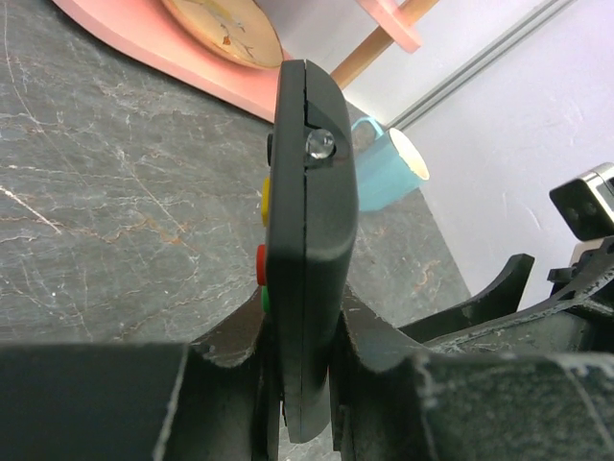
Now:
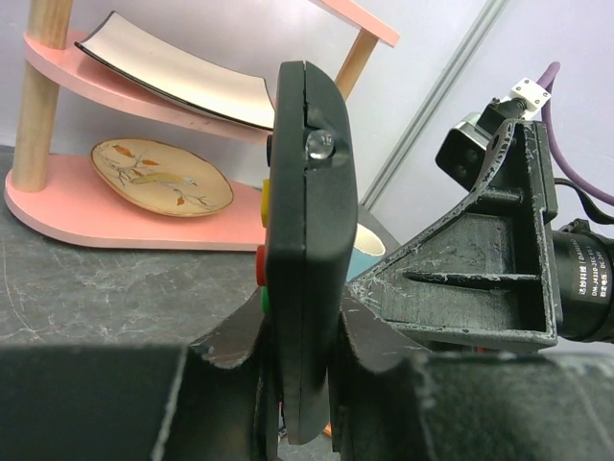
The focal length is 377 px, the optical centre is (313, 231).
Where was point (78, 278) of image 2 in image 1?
[96, 81]
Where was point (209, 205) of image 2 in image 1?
[255, 58]
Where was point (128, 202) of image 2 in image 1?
[167, 15]
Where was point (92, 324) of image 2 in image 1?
[108, 141]
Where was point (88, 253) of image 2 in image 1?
[111, 57]
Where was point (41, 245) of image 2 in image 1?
[54, 23]
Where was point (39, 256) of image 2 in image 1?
[51, 36]
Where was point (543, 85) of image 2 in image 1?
out of view
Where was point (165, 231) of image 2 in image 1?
[205, 68]
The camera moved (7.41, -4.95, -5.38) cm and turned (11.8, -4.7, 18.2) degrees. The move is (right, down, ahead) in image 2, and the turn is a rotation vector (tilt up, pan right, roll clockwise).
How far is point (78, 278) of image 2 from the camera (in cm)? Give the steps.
Match in image 1: (96, 81)
Lens distortion: small
Corrected for the turn = (96, 81) rotated by (-11.8, 4.7, -18.2) degrees = (122, 231)
Shift in y = 231 - 278 = -47 px
Pixels from centre = 231 - 231 = 0 px
Depth = (focal length × move down - pixels from centre × move ahead) / shift = (377 × (-4.95) - 0 × (-5.38)) / (-47) = (-1866.15 - 0) / (-47) = -1866.15 / (-47) = 39.7 cm
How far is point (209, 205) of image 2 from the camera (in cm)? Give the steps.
Match in image 1: (255, 58)
Lens distortion: small
Corrected for the turn = (255, 58) rotated by (-11.8, 4.7, -18.2) degrees = (253, 165)
Shift in x = 253 - 209 = 44 px
Pixels from centre = 253 - 313 = -60 px
Depth = (focal length × move right - pixels from centre × move ahead) / shift = (377 × 7.41 - (-60) × (-5.38)) / 44 = (2793.57 - 322.8) / 44 = 2470.77 / 44 = 56.2 cm
